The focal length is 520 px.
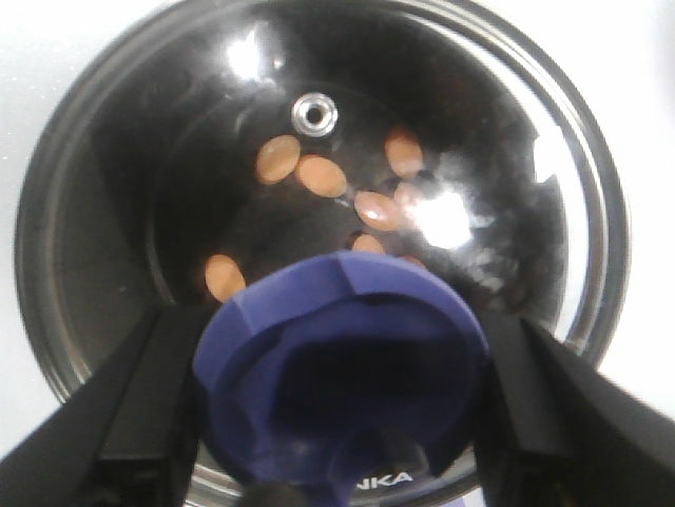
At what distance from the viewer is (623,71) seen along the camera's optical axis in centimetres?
26.9

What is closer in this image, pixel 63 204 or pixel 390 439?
pixel 390 439

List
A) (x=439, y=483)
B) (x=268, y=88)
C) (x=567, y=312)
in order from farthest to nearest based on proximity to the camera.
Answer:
(x=268, y=88) → (x=567, y=312) → (x=439, y=483)

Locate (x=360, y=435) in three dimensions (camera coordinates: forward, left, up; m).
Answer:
(0.094, -0.004, -0.037)

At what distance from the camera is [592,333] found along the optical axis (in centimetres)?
17.3

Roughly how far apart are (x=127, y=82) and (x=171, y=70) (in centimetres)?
2.0

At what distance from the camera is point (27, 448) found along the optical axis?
0.070 metres

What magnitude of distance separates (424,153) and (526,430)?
184 millimetres

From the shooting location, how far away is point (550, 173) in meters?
0.182

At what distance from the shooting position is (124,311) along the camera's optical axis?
0.631 ft

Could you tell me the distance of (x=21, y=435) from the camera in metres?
0.257

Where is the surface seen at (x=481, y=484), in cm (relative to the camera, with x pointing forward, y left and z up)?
(9.3, -2.6, -4.5)

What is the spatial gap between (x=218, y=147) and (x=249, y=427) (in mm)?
170

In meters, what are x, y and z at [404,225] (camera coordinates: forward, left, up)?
(0.259, -0.033, 0.002)

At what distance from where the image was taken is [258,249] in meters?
0.253

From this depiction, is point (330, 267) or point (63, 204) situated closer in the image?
point (330, 267)

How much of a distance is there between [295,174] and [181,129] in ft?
0.184

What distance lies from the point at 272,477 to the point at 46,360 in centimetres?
9.6

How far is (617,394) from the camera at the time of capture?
79mm

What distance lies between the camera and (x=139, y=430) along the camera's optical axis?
7.7 centimetres

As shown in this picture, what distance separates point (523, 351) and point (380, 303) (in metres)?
0.032

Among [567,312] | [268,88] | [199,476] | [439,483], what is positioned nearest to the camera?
[439,483]

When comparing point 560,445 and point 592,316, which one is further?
point 592,316
